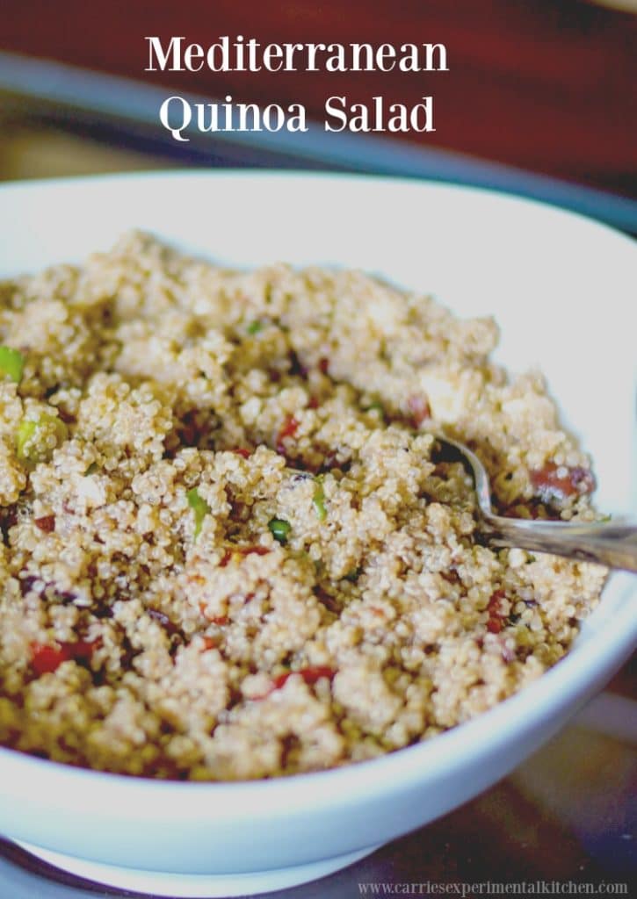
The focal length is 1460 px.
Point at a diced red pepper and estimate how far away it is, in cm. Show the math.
Location: (305, 675)
Edges: (271, 683), (333, 670)
Apparent size = √((333 − 271)² + (683 − 670)²) = 63 px
Actual size ≈ 1.6 cm
Distance from the camera = focal length × actual size / apparent size = 1460 × 1.6 / 63 = 37.1 cm
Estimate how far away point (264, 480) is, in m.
0.417
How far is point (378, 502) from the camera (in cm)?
40.8
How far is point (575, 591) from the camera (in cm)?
39.9
